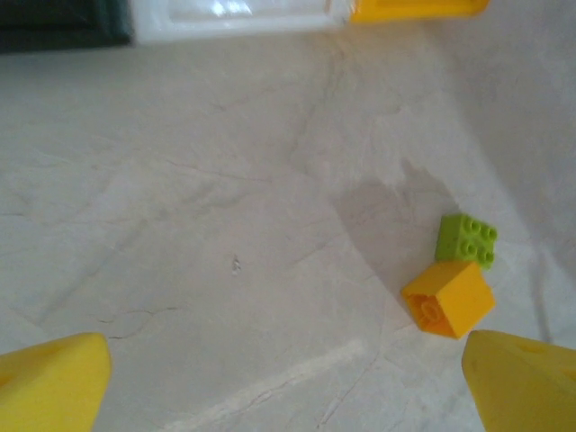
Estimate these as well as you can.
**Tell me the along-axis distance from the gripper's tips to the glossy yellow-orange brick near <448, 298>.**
3.8 inches.

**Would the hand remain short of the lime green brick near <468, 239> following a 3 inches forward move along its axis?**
Yep.

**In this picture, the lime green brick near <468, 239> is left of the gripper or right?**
Right.

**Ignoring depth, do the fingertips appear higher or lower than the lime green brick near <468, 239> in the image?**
Lower.

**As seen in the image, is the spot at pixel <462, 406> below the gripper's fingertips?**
Yep.

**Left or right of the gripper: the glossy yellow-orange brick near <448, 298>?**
Right.

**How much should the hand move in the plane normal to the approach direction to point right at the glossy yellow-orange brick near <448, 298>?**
3.8 inches to the right, 2.4 inches down.

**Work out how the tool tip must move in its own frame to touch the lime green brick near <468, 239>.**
4.8 inches to the right, 1.7 inches down, 5.3 inches forward.

